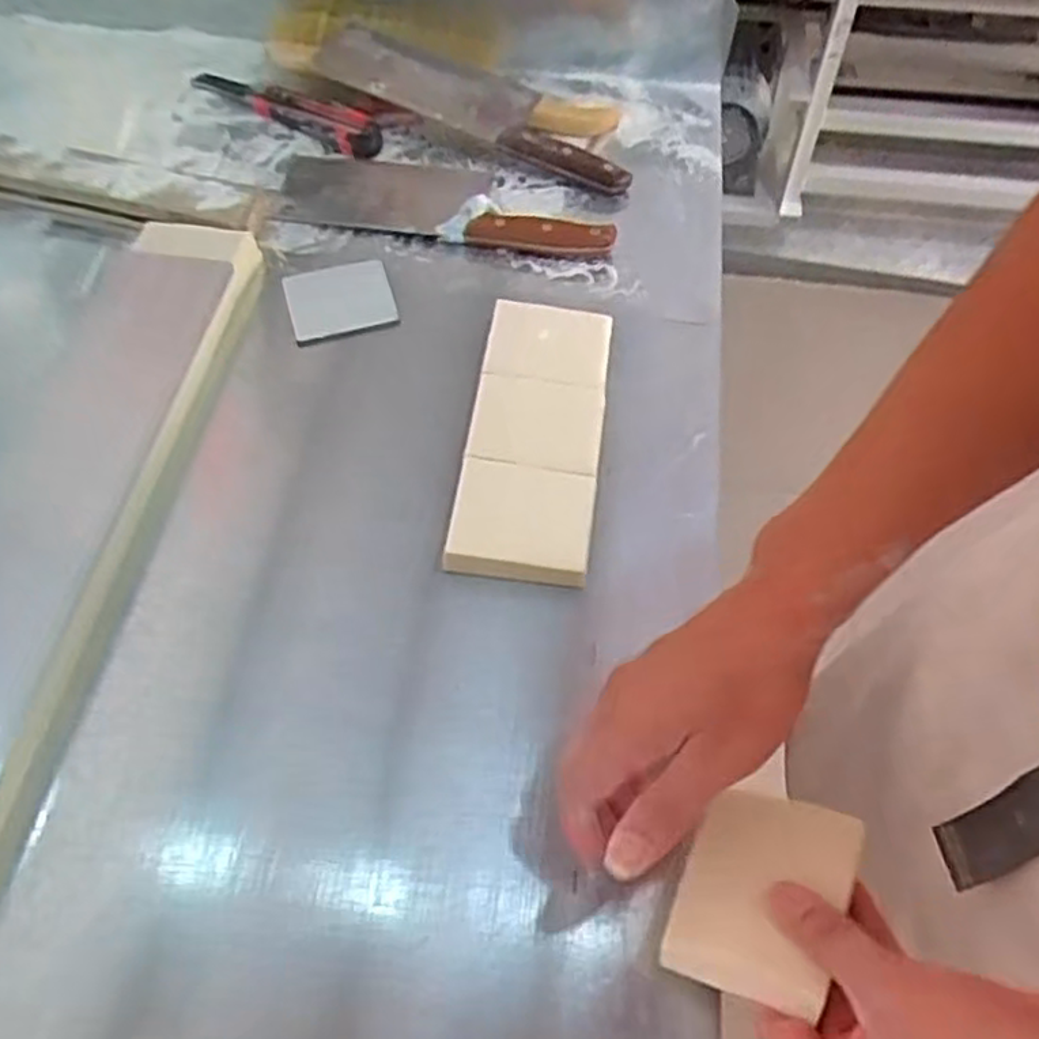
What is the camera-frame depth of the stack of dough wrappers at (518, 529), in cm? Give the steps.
Edges: (450, 513), (591, 537)
Real size across the line of sight ≈ 9.5 cm
Size in pixels = √((591 − 450)² + (537 − 513)²) = 143 px
Focal length ≈ 880 px
Depth = focal length × real size ÷ size in pixels = 880 × 9.5 ÷ 143 = 58.5 cm
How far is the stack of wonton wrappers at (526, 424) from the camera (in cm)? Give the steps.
Edges: (471, 414), (602, 435)
Real size across the line of sight ≈ 9.5 cm
Size in pixels = √((602 − 471)² + (435 − 414)²) = 133 px
Depth = focal length × real size ÷ size in pixels = 880 × 9.5 ÷ 133 = 62.9 cm
